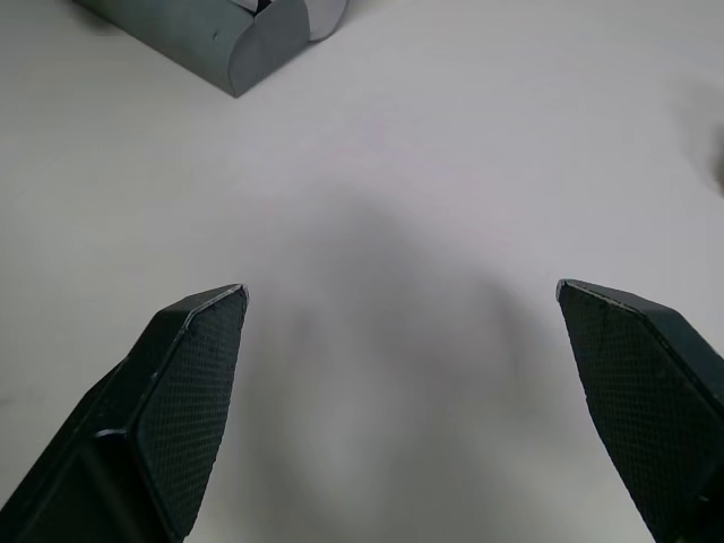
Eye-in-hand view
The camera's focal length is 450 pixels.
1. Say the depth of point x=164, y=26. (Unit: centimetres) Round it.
about 19 centimetres
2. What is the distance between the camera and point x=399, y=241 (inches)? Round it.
about 6 inches
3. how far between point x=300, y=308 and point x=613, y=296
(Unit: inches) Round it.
about 3 inches
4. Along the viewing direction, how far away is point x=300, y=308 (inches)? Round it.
about 6 inches
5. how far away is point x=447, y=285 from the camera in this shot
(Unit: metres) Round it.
about 0.15 metres
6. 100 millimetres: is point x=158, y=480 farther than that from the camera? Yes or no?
no
